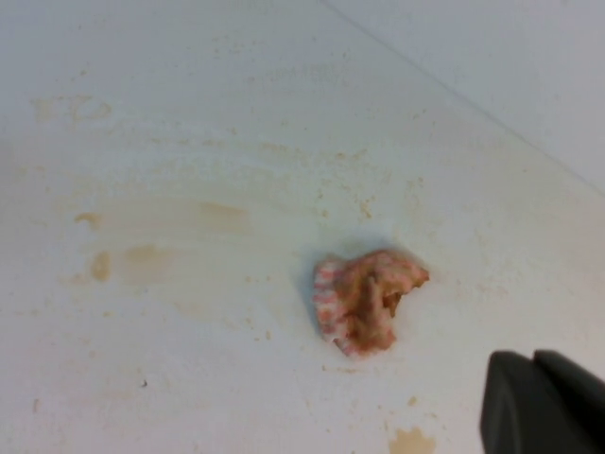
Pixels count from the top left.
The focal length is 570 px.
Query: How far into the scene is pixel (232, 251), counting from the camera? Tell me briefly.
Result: Around 49.2 cm.
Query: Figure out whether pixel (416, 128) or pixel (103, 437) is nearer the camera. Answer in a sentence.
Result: Pixel (103, 437) is closer.
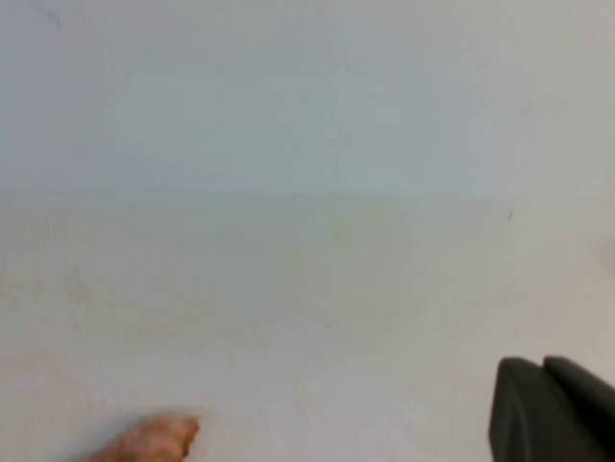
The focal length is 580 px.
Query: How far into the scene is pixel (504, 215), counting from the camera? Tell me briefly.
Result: Around 57.3 cm.
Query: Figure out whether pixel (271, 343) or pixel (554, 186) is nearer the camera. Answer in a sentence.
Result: Pixel (271, 343) is closer.
